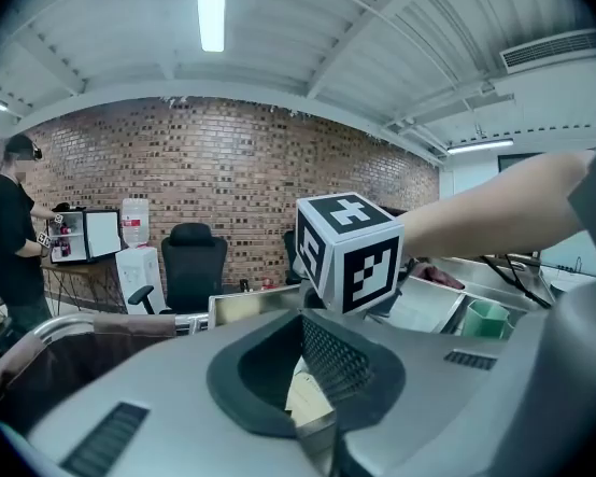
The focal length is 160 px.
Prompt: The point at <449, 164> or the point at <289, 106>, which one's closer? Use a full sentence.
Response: Measured from the camera, the closer of the point at <289, 106> and the point at <449, 164> is the point at <289, 106>.

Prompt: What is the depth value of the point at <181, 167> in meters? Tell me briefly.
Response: The depth of the point at <181, 167> is 1.90 meters.

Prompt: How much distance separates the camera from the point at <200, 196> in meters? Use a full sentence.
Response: The point at <200, 196> appears at a camera distance of 2.06 meters.

